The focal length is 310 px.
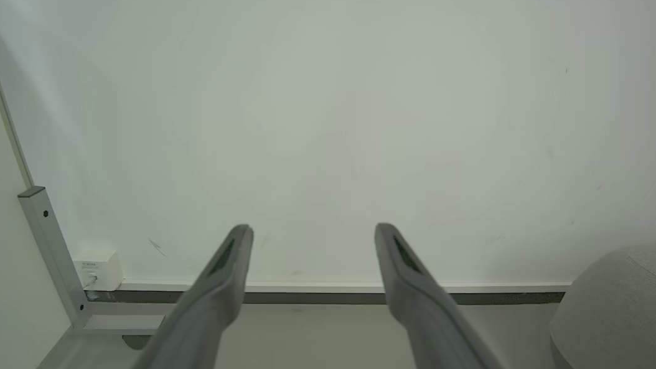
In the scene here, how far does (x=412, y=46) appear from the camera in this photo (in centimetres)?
59.0

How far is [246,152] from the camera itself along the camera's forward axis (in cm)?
63.6

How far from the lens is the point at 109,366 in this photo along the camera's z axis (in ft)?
1.873

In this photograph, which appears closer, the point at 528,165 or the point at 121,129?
the point at 121,129

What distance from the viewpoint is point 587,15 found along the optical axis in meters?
0.592

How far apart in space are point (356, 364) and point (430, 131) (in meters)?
0.524

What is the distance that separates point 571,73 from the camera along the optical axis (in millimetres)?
629

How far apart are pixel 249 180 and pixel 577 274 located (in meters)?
0.907

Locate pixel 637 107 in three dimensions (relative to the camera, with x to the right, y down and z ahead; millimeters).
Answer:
(655, -164, 664)

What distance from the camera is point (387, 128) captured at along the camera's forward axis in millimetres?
643

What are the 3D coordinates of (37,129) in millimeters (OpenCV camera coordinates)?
(-606, -119, 582)

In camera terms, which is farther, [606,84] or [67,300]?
[606,84]

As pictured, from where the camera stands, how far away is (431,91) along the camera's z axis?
0.623 metres

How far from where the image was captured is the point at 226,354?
2.064 feet

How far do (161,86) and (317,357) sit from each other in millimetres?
653

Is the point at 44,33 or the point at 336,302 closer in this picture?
the point at 44,33

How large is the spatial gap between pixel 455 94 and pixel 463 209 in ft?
0.865

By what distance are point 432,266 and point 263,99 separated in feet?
1.880

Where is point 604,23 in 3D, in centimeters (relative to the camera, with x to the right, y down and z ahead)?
(51.9, -30.4, 59.8)

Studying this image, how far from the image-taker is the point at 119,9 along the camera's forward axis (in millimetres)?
525

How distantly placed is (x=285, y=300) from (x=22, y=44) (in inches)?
30.93
